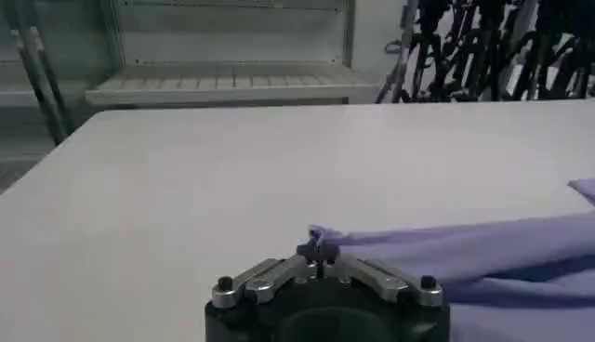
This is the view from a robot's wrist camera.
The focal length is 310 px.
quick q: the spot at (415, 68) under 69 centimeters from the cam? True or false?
False.
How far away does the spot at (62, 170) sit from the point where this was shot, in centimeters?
Its depth is about 38.5 centimeters.
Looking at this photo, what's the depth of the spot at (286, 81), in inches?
Depth: 41.3 inches.
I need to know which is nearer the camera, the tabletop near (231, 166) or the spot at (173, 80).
Going with the tabletop near (231, 166).
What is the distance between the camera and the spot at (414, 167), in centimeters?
About 42.3 centimeters from the camera.
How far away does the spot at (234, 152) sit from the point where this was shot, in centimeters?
Estimated at 44.2 centimeters.
